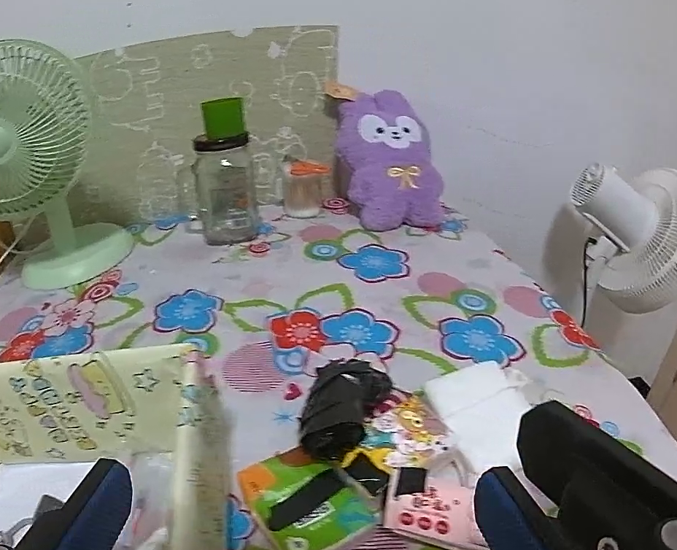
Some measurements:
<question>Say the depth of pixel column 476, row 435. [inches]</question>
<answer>The camera sees pixel column 476, row 435 at a depth of 10.8 in.</answer>
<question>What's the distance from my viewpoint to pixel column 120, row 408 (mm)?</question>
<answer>Pixel column 120, row 408 sits 237 mm from the camera.</answer>
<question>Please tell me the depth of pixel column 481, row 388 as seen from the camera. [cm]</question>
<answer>Pixel column 481, row 388 lies at roughly 30.6 cm from the camera.</answer>
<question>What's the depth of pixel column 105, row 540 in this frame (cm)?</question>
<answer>The estimated depth of pixel column 105, row 540 from the camera is 8.0 cm.</answer>
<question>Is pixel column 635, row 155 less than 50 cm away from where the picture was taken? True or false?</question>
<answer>False.</answer>
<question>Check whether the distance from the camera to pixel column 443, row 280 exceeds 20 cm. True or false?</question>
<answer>True.</answer>
